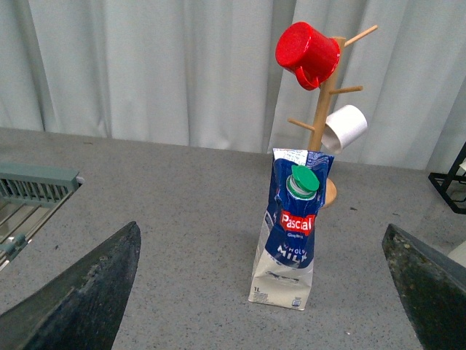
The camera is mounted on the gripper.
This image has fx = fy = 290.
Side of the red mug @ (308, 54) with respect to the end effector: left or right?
right

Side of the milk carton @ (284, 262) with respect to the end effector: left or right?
right

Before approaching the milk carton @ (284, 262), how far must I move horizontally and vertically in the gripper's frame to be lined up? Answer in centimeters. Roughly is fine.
right: 4 centimeters and down: 16 centimeters

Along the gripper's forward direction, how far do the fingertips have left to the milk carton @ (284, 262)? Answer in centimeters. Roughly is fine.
about 14 centimeters

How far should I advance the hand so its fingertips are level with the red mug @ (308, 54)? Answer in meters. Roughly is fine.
about 0.35 meters

